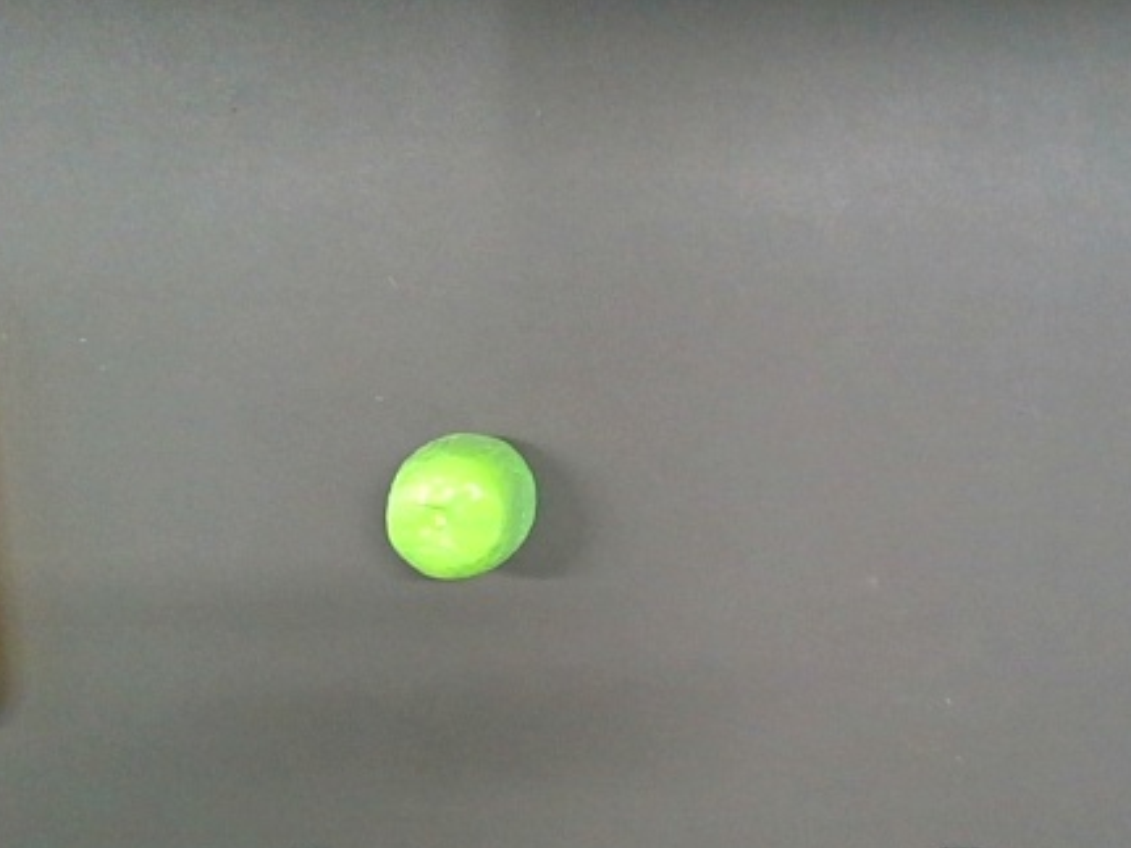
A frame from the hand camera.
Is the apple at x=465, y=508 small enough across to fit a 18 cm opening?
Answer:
Yes.
